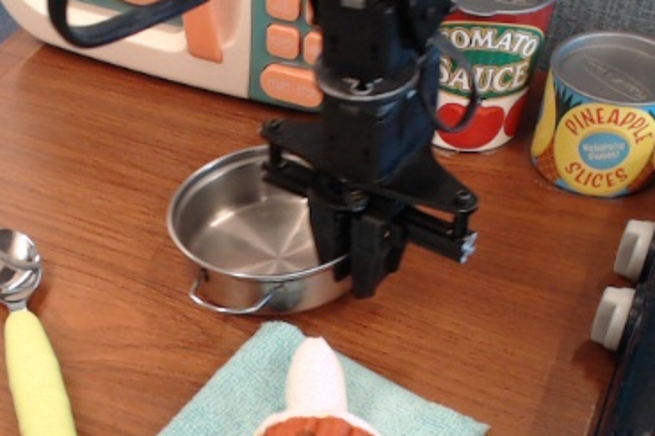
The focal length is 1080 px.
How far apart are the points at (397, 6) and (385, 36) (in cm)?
1.1
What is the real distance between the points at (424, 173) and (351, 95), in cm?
5.4
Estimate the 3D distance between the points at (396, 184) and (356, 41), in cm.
6.4
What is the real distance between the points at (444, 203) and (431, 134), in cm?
4.4
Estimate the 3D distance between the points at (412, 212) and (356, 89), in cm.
6.7
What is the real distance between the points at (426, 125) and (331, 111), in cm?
4.7
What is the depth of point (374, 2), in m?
0.379
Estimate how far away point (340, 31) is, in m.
0.394
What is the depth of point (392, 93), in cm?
40.2
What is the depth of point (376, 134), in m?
0.418
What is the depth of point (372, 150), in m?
0.424
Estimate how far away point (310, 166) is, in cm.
47.3
